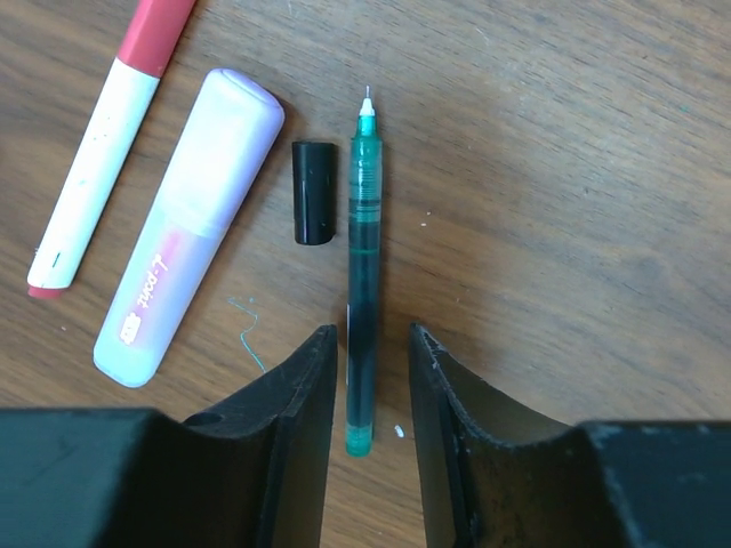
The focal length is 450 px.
to get centred horizontally in the frame, the pink marker at (x=158, y=22) needs to go right.
If the pink marker at (x=158, y=22) were picked up and set down at the small black cap at (x=313, y=159), it would have traveled across the image to the right.
Toward the small black cap at (x=313, y=159), the pink marker at (x=158, y=22) must move in the image in this vertical direction: down.
